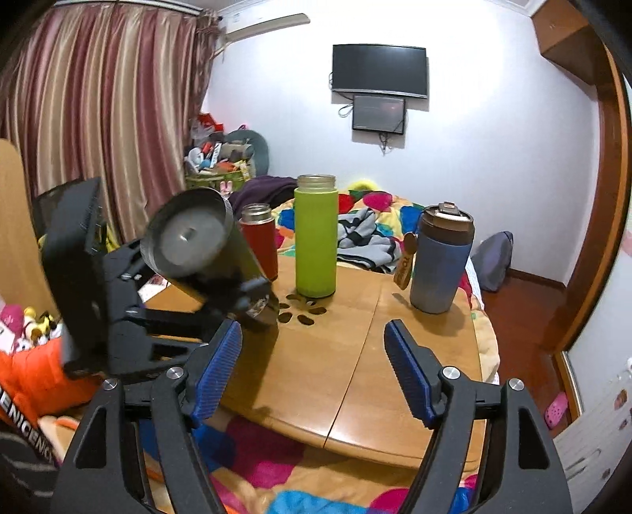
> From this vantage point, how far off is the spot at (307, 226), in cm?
33.3 centimeters
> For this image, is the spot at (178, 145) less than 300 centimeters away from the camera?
Yes
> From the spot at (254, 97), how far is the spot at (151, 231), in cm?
230.9 centimeters
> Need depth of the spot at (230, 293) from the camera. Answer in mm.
158 millimeters
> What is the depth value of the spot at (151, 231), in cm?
13.6 centimeters
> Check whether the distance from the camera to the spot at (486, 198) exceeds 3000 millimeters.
No
